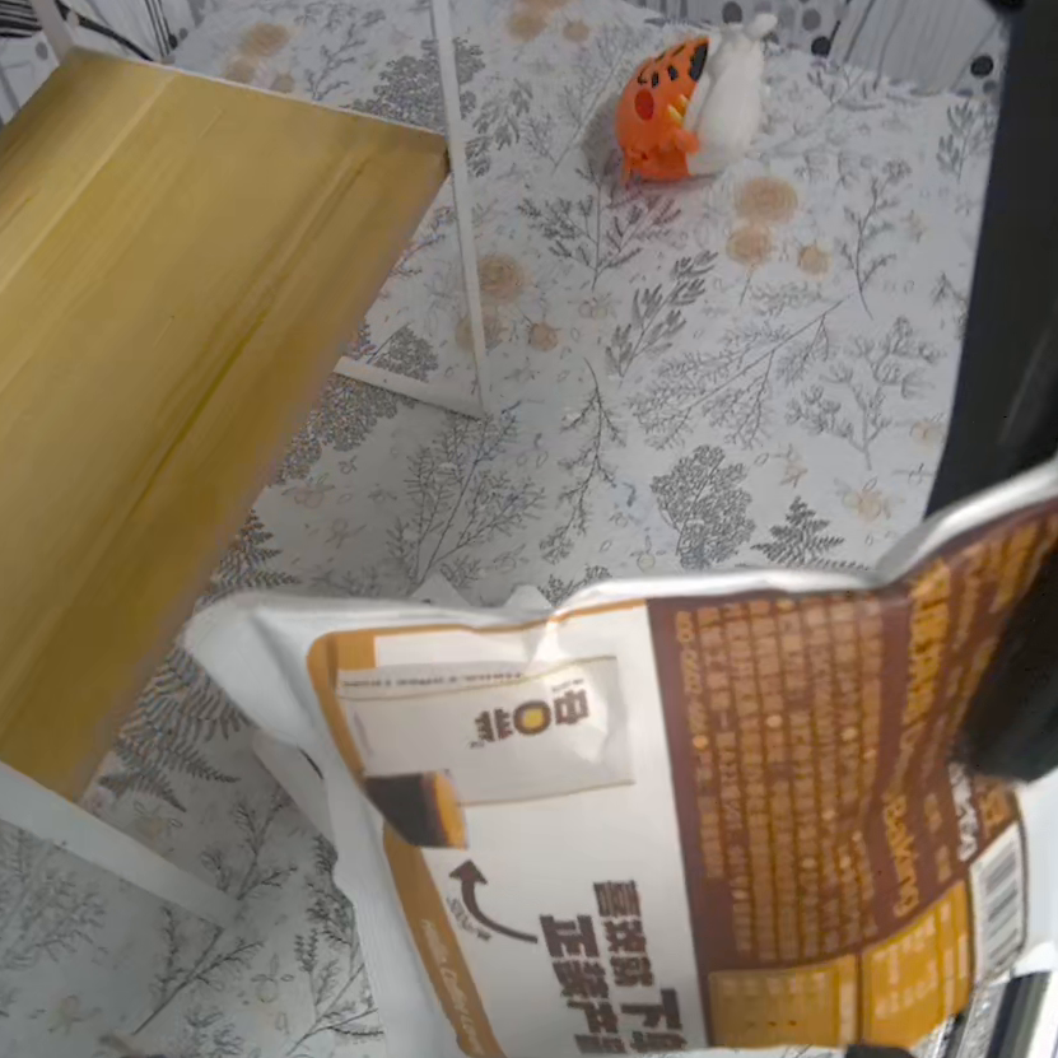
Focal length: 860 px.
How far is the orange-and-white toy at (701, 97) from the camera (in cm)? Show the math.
True span ≈ 7.6 cm
Opposite edges: (682, 42), (725, 166)
Apparent span = √((725 - 682)² + (166 - 42)²) = 131 px
Depth = focal length × true span / apparent span = 860 × 7.6 / 131 = 49.9 cm
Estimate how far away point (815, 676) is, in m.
0.09
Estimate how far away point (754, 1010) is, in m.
0.12
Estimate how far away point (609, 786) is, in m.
0.10
